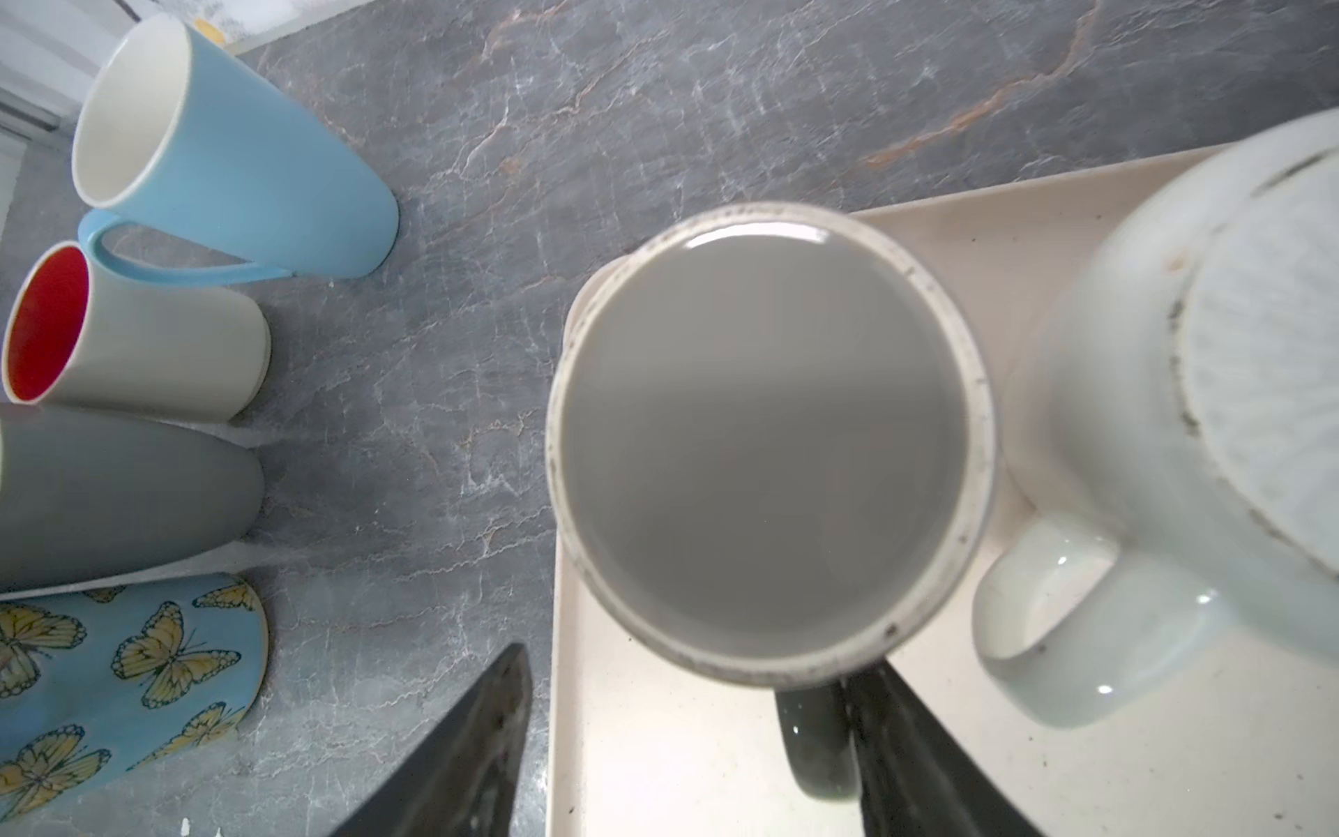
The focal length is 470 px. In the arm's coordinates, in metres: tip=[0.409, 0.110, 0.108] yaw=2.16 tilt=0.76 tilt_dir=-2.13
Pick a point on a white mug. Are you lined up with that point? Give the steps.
White mug: pixel (1160, 434)
Going straight down, the gripper lands at: (770, 593)
Error right in the picture ≈ 0.085 m
Error up in the picture ≈ 0.042 m
Picture right, in the arm's axes = (cos(yaw), sin(yaw)) = (cos(2.16), sin(2.16)) = (-0.556, 0.831)
Picture up, in the arm's axes = (-sin(yaw), cos(yaw)) = (-0.831, -0.556)
Move = error right · picture right + error up · picture up = 0.085 · (-0.556, 0.831) + 0.042 · (-0.831, -0.556) = (-0.082, 0.047) m
Target = tip + move = (0.409, 0.110) + (-0.082, 0.047) = (0.327, 0.157) m
Distance to move = √((-0.082)² + 0.047²) = 0.095 m
Lined up (within 0.02 m)? 0.095 ≥ 0.02, so no
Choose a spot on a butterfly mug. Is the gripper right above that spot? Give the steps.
Butterfly mug: pixel (131, 674)
Going straight down, the gripper lands at: (770, 593)
Error right in the picture ≈ -0.282 m
Error up in the picture ≈ -0.038 m
Picture right, in the arm's axes = (cos(yaw), sin(yaw)) = (cos(2.16), sin(2.16)) = (-0.556, 0.831)
Picture up, in the arm's axes = (-sin(yaw), cos(yaw)) = (-0.831, -0.556)
Move = error right · picture right + error up · picture up = -0.282 · (-0.556, 0.831) + (-0.038) · (-0.831, -0.556) = (0.188, -0.213) m
Target = tip + move = (0.409, 0.110) + (0.188, -0.213) = (0.597, -0.103) m
Distance to move = √(0.188² + (-0.213)²) = 0.284 m
Lined up (within 0.02 m)? 0.284 ≥ 0.02, so no
